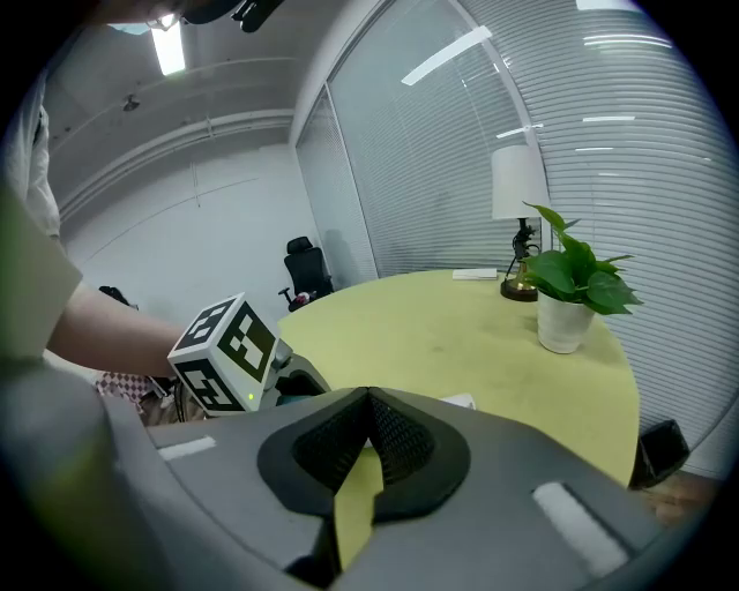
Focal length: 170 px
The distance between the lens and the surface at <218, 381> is 3.5 inches.
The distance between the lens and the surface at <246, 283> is 77.8 inches.
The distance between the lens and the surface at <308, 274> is 87.0 inches.
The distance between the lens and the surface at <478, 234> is 25.7 inches.
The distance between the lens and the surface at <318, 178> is 63.1 inches.
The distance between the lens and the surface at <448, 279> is 25.5 inches.
